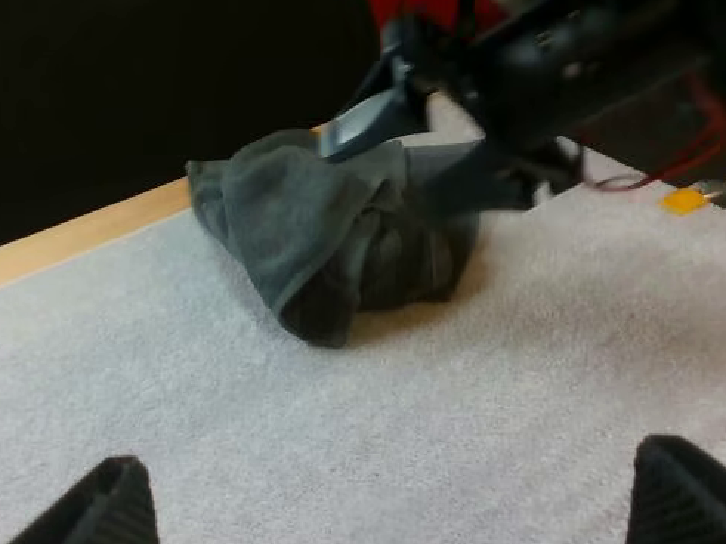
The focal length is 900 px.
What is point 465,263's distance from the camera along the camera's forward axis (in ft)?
2.285

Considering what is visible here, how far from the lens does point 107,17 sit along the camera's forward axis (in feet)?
3.611

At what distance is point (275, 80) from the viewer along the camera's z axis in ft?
4.441

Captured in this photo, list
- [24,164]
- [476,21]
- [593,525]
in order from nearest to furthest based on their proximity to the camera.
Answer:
1. [593,525]
2. [24,164]
3. [476,21]

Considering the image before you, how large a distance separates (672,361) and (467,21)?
0.826m

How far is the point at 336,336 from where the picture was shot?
2.047ft

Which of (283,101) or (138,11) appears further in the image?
(283,101)

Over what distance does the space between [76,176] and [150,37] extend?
0.201 metres

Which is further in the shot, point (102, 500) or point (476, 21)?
point (476, 21)

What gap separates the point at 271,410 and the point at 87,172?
691 mm

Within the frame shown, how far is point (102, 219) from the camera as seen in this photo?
30.47 inches

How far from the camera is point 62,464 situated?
1.774ft

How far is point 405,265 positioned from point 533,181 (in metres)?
0.181

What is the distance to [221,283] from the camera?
68.6cm

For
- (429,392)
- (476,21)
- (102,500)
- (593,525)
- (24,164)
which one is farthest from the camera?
(476,21)

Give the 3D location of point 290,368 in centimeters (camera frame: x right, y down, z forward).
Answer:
(-4.9, 6.6, 60.6)

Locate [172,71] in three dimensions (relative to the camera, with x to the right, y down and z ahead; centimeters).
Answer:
(-25.3, -26.6, 120.3)

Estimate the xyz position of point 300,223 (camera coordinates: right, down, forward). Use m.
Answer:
(-0.043, -0.034, 0.627)

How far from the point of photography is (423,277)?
660 mm

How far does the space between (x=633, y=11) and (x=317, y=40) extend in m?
1.037

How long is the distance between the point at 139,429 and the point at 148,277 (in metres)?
0.165

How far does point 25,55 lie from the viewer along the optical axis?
3.414 feet

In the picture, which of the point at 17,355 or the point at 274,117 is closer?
the point at 17,355
